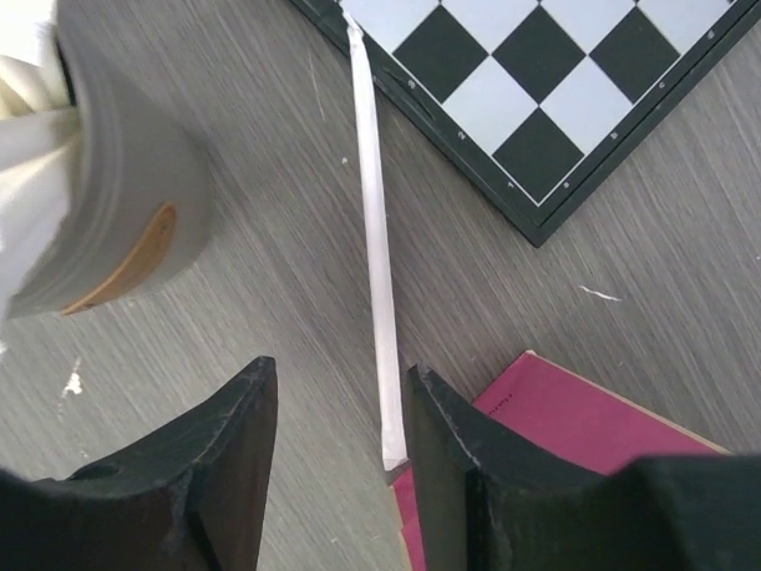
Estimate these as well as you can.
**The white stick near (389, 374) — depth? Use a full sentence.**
Seen from the camera, the white stick near (389, 374) lies at a depth of 287 millimetres.

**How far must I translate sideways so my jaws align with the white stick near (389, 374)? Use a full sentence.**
The side offset from the fingertips to the white stick near (389, 374) works out to 24 millimetres to the right.

